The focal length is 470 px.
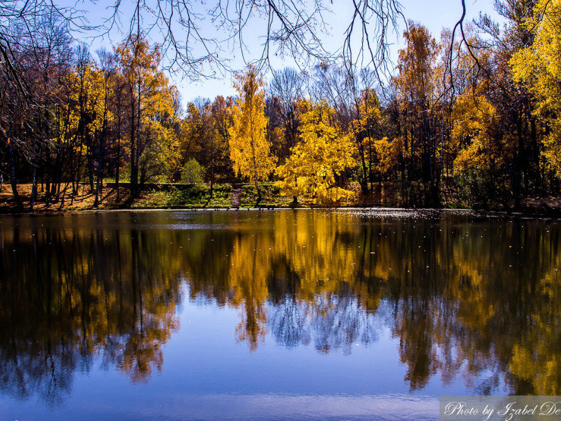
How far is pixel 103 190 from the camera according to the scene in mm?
37933

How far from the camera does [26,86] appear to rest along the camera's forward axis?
4.10 metres

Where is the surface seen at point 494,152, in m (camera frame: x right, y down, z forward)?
(12.66, -3.44, 27.66)

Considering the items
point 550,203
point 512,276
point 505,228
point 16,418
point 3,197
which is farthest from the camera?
point 3,197

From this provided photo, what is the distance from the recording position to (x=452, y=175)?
123 feet

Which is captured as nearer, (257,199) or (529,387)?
(529,387)

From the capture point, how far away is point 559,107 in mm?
21437

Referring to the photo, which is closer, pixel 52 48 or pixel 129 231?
pixel 52 48

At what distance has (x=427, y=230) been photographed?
714 inches

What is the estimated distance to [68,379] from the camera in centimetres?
481

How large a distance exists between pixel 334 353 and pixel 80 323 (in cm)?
366

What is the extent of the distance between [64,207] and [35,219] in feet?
23.2

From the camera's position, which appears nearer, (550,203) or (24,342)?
(24,342)

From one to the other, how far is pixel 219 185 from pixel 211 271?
31.3m

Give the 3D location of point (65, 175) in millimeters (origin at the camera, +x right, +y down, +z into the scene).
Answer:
(-16421, -2656, 35977)

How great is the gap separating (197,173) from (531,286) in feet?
107

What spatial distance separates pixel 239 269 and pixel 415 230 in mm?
9877

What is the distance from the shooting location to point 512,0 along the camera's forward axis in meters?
27.0

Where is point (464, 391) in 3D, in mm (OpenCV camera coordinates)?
(1741, 1711, 4415)

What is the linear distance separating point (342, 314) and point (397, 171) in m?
37.4

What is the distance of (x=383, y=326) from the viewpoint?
6378 millimetres

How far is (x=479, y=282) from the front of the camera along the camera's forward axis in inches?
351

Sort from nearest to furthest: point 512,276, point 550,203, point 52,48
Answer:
point 52,48 → point 512,276 → point 550,203
